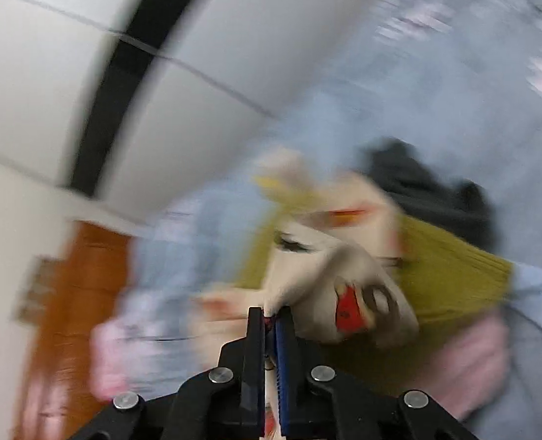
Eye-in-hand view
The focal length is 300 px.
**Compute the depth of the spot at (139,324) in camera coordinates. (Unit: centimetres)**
Approximately 68.8 cm

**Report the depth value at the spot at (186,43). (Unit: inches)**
Approximately 44.1 in

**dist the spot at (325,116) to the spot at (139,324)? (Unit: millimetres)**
Approximately 652 mm

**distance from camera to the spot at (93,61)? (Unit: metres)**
Approximately 1.107 m

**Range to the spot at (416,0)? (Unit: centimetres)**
Approximately 56.1 cm

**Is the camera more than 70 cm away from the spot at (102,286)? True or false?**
True

